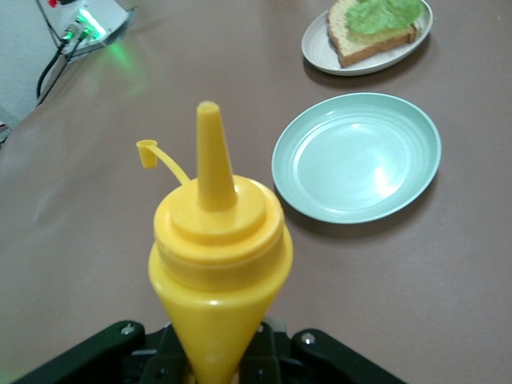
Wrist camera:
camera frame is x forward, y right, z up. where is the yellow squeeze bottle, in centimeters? (9.1, -1.1, -1.9)
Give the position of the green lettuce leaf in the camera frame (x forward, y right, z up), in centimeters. (47.4, 17.7, 27.4)
